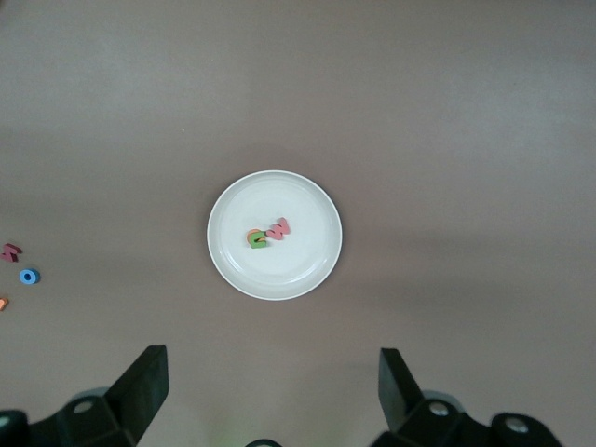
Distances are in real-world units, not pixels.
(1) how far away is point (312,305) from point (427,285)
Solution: Best guess: 18.7 cm.
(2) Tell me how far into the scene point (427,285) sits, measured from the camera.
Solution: Depth: 57.2 cm.
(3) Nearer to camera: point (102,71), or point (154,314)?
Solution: Point (102,71) is in front.
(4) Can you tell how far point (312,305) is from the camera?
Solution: It's roughly 58.0 cm from the lens.
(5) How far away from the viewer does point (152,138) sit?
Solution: It's 52.1 cm away.
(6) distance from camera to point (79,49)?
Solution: It's about 49.4 cm away.
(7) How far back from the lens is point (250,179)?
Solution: Approximately 51.8 cm.
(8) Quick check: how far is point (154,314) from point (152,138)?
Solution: Just about 27.9 cm.
